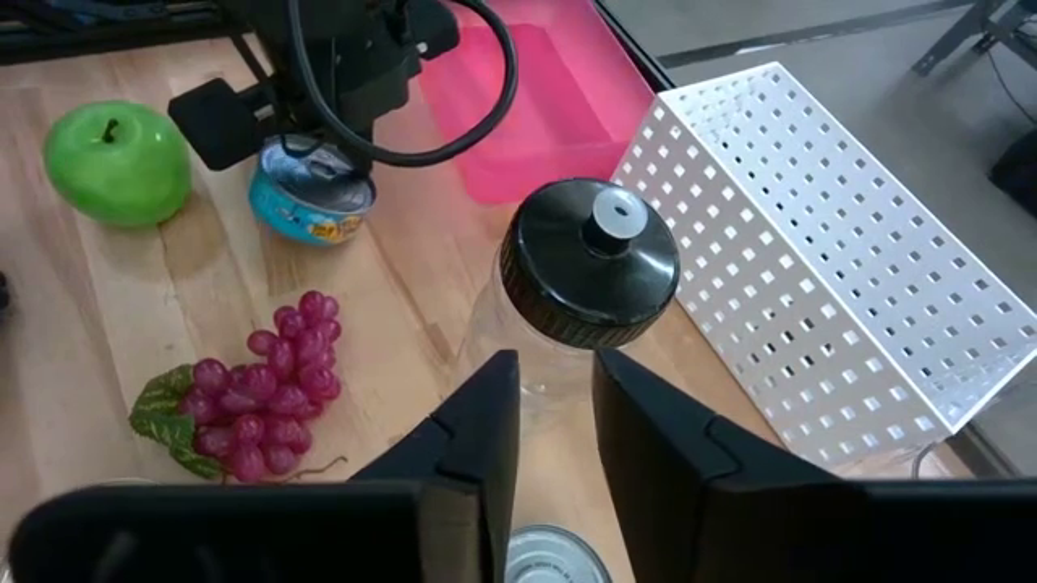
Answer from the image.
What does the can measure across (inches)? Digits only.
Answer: 2.9
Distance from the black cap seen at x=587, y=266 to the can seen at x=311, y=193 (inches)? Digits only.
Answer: 9.2
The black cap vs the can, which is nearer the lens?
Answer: black cap
